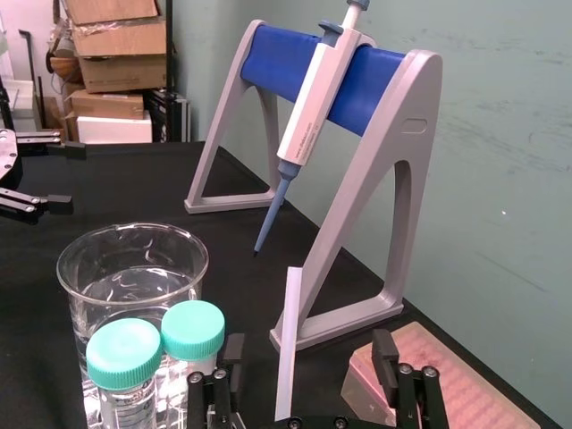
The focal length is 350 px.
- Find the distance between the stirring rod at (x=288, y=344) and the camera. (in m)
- 0.159 m
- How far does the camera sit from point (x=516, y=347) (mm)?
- 603 mm
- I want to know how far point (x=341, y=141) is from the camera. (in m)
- 0.866 m
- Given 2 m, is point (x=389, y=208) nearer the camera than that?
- yes
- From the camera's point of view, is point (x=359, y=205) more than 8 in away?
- yes
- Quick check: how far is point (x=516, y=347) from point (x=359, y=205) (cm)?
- 51.5 cm
